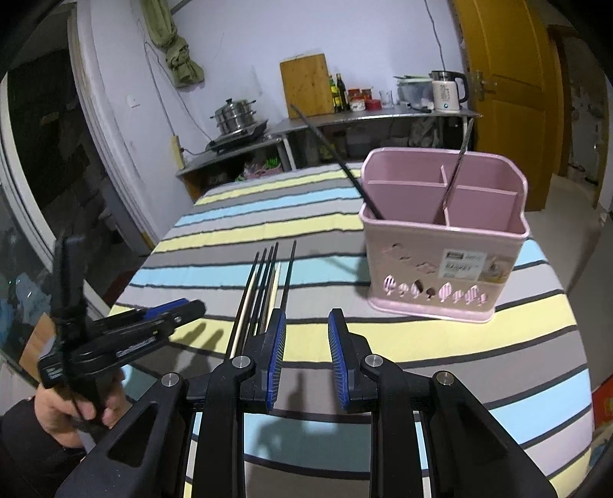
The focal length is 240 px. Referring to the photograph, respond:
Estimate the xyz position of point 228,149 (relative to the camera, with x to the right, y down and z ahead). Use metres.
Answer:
(-0.453, -0.635, 1.241)

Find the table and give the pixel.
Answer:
[421, 344]

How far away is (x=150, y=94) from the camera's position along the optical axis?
0.965 metres

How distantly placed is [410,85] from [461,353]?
1459 millimetres

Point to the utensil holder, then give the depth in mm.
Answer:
(440, 264), 172 mm

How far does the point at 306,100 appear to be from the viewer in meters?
1.303

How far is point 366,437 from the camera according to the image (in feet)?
0.473

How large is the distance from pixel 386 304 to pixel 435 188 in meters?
0.126

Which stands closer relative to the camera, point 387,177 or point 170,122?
point 387,177

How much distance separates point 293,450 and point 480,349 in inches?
7.59

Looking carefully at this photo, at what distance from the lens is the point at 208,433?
4.5 cm

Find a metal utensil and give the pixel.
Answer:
(455, 174)

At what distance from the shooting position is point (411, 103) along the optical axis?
110.1 centimetres

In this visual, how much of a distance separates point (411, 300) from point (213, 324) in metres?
0.237

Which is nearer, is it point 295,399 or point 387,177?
point 295,399

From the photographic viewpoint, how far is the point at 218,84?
1302 mm

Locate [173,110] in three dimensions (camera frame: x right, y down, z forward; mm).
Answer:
(-889, -991, 1188)

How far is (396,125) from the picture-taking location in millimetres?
1312

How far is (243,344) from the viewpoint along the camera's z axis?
0.807 ft

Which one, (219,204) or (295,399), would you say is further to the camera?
(219,204)
